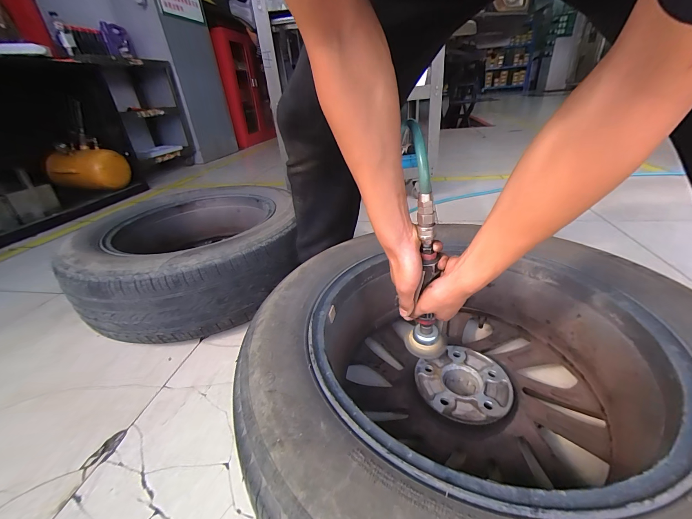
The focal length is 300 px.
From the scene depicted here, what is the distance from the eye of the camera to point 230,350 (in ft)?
2.231

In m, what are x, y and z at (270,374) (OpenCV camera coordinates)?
(-0.087, 0.132, 0.342)

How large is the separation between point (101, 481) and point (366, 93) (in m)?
0.657

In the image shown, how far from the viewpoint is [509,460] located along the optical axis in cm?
41.6

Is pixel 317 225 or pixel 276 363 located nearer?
pixel 276 363

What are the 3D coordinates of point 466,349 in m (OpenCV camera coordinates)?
(0.223, 0.166, 0.548)

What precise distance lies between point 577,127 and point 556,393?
0.444 meters

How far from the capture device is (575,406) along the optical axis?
478 mm

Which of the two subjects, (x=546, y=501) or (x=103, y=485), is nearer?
(x=546, y=501)

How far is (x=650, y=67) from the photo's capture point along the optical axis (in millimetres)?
198

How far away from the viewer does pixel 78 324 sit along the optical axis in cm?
70.8

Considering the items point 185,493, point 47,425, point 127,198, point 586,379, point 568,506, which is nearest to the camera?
point 568,506

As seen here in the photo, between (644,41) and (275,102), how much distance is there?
1212 mm

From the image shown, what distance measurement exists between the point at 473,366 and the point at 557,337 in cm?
16.6

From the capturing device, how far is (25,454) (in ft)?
1.590

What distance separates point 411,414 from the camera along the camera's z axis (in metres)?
0.479

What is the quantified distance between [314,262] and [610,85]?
45.9cm

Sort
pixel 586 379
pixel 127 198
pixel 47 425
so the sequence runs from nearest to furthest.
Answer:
pixel 586 379
pixel 47 425
pixel 127 198

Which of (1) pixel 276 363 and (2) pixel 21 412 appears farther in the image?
(2) pixel 21 412

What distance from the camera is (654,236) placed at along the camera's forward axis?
106.0cm

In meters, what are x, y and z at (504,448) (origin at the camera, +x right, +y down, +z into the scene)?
(0.226, 0.269, 0.423)

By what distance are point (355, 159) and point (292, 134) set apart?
6.63 inches

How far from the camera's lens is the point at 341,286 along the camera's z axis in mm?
535
